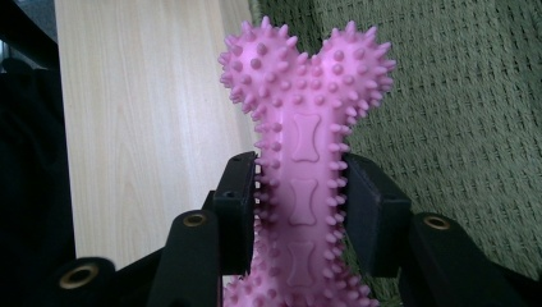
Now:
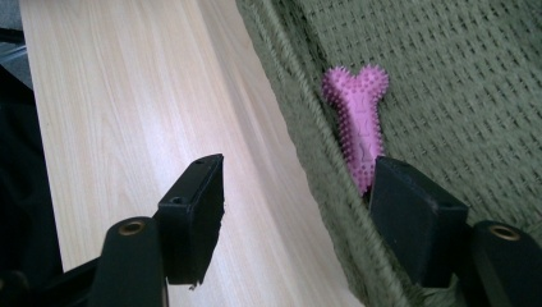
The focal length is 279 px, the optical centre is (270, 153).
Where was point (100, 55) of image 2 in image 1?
[122, 45]
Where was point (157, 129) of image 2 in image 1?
[166, 129]
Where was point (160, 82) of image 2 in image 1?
[174, 82]
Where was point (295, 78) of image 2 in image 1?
moved
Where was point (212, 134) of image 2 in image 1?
[214, 143]
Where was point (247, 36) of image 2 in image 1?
hidden
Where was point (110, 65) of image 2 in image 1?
[130, 57]
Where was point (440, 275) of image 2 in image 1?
on the gripper
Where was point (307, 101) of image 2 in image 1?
moved
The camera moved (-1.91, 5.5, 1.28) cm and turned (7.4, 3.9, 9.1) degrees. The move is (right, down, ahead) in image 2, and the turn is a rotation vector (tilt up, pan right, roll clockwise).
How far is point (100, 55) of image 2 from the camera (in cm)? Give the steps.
Same point in image 1: (122, 45)
Lens distortion: small
Without the rotation = (122, 45) rotated by (-7.4, -3.9, -9.1) degrees = (90, 107)
Parallax in y = 107 − 55 = 52 px
Pixels from centre = 107 − 153 = -46 px
Depth = (focal length × move down − pixels from centre × move ahead) / parallax = (279 × 5.5 − (-46) × 1.28) / 52 = (1534.5 − (-58.88)) / 52 = 1593.38 / 52 = 30.6 cm
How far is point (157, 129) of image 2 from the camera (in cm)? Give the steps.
Same point in image 1: (166, 129)
Lens distortion: small
Without the rotation = (166, 129) rotated by (-7.4, -3.9, -9.1) degrees = (144, 184)
Parallax in y = 184 − 129 = 55 px
Pixels from centre = 184 − 153 = 31 px
Depth = (focal length × move down − pixels from centre × move ahead) / parallax = (279 × 5.5 − 31 × 1.28) / 55 = (1534.5 − 39.68) / 55 = 1494.82 / 55 = 27.2 cm
